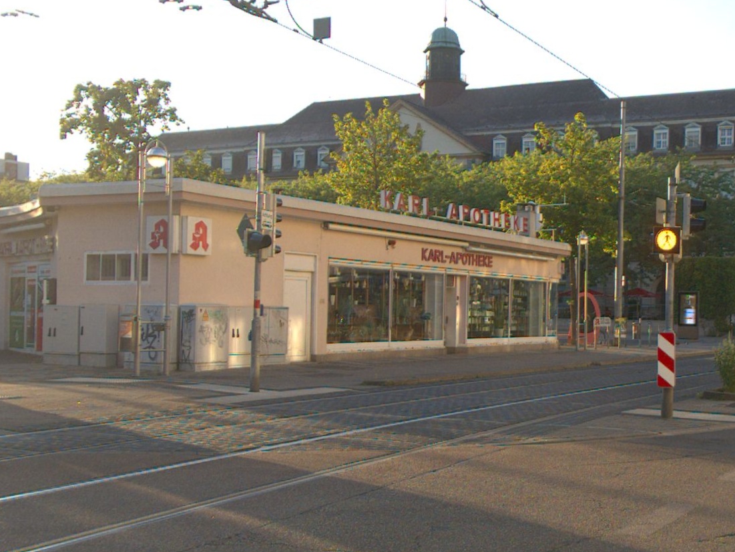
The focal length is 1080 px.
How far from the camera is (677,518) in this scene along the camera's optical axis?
24.5ft

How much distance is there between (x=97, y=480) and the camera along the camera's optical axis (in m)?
8.86

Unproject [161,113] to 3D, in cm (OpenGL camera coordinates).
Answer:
(-840, 637, -4570)

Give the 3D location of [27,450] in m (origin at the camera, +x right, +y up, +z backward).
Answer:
(-3.25, -1.60, -10.75)

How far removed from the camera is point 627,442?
11680 mm

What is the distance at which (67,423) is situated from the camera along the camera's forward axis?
43.5ft

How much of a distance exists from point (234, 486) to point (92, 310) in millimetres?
17599

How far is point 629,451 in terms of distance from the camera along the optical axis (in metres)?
10.9

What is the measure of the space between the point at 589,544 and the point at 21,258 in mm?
28665

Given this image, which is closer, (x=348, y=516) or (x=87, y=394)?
(x=348, y=516)

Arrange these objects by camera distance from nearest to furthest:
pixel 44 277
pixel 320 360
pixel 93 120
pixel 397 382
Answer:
1. pixel 397 382
2. pixel 320 360
3. pixel 44 277
4. pixel 93 120

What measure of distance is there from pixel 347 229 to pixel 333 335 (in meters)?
2.85

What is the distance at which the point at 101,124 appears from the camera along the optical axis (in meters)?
42.7

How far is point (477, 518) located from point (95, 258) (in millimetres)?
20252

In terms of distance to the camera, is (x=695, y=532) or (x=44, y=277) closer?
(x=695, y=532)

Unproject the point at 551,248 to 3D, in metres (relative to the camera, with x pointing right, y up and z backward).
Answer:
(7.04, 1.01, -41.04)

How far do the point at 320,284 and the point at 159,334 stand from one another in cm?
585

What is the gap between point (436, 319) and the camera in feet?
114

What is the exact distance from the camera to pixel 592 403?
16.3 meters

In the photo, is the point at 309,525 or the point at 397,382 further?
the point at 397,382

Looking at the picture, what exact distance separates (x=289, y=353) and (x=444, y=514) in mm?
20054

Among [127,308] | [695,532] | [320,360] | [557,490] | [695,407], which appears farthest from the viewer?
[320,360]

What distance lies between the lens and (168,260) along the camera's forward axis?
75.4ft
